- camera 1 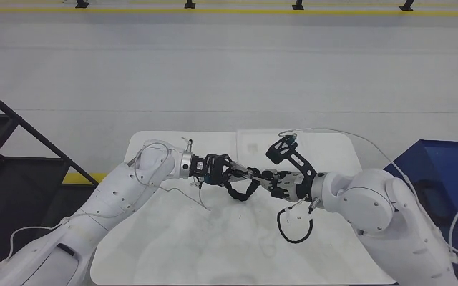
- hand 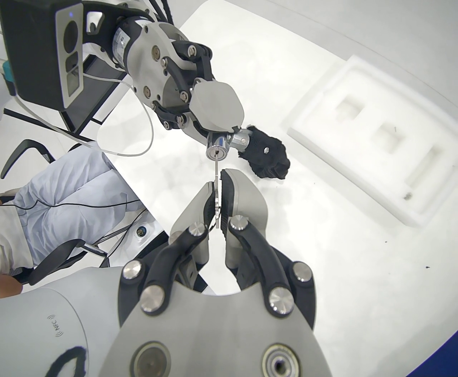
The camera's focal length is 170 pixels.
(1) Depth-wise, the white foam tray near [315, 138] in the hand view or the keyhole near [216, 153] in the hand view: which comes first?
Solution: The keyhole.
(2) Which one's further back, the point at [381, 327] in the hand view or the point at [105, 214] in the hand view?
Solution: The point at [105, 214] in the hand view.
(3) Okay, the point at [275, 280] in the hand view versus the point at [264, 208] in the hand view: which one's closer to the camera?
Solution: The point at [275, 280] in the hand view.
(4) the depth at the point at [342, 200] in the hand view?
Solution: 34.8 cm.
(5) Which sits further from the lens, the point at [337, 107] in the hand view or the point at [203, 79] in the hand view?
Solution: The point at [337, 107] in the hand view.
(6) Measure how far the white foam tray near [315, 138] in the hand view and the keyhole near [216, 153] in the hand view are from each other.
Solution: 27.8 cm.
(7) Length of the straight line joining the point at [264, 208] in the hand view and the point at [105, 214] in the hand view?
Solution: 72.3 cm.
